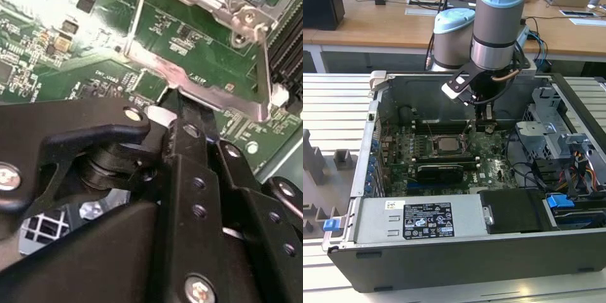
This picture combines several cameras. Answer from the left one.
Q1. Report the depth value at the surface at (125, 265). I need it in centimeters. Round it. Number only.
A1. 7

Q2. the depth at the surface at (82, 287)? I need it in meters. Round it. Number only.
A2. 0.06

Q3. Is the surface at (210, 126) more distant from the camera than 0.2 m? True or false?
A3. false

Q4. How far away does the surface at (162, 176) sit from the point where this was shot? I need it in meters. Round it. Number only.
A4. 0.10

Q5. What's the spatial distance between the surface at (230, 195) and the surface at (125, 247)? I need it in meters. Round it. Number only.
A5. 0.04

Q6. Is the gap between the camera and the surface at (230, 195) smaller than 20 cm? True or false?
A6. true

